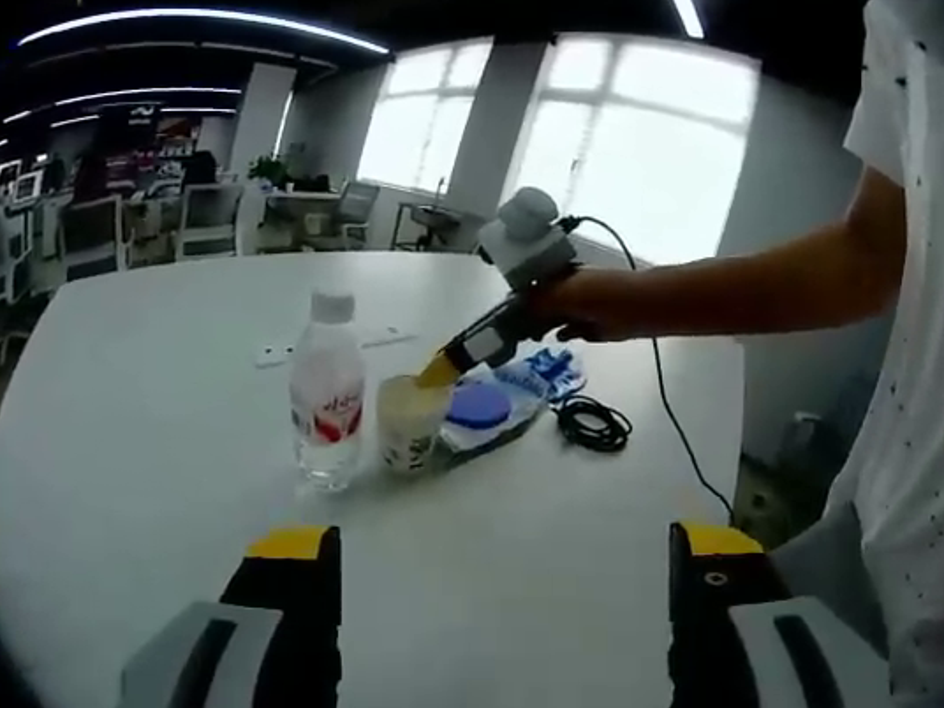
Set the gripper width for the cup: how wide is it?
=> roughly 5.4 cm
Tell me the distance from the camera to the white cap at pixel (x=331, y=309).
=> roughly 22.8 cm
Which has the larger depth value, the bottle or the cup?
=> the cup
